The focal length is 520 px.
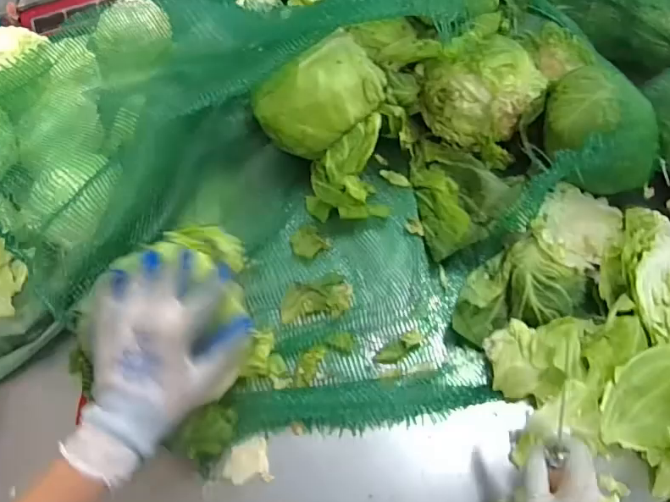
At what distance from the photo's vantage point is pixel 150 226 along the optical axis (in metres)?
0.564

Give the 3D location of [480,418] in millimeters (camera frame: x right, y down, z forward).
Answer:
(158, 171, 512)

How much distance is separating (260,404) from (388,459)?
5.56 inches

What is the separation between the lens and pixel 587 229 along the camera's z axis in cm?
60.2

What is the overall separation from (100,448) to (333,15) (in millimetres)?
484

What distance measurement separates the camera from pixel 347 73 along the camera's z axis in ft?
1.912

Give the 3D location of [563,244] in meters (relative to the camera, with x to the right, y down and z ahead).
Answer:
(0.274, -0.009, 0.579)

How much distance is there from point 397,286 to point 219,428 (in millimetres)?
252

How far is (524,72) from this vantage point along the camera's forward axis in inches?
23.57

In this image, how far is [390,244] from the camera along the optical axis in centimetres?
62.1

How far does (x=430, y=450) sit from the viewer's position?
49.7cm

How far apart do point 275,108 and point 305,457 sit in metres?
0.387

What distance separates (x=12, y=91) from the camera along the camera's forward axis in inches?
22.17

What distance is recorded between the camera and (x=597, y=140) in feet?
1.716

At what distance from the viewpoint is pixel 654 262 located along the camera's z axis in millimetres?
522

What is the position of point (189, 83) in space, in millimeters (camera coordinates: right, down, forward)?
(-170, -206, 591)
